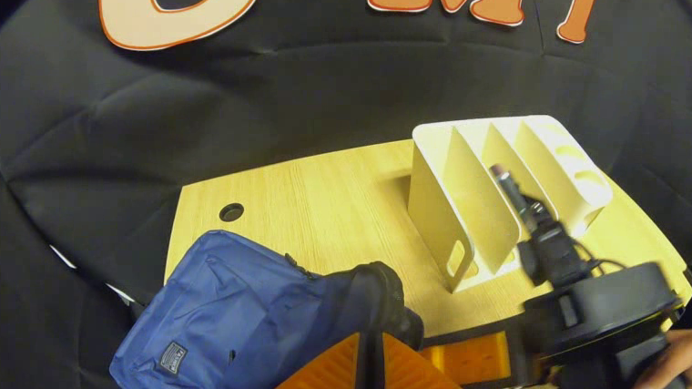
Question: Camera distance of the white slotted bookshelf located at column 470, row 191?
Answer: 459 mm

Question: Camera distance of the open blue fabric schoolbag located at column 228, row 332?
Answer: 290 mm

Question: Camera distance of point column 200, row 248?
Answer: 371 mm

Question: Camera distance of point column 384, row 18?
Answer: 402 mm

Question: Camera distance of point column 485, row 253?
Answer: 432 mm

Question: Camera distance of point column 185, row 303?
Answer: 306 mm

